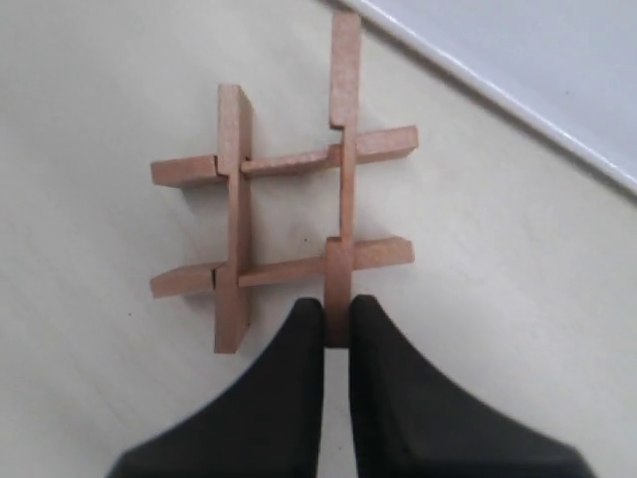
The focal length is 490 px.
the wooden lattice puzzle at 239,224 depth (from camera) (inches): 5.5
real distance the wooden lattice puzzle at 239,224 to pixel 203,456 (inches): 3.5
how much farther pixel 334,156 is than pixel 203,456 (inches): 3.2
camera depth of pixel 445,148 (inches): 6.3
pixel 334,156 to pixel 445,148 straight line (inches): 1.8
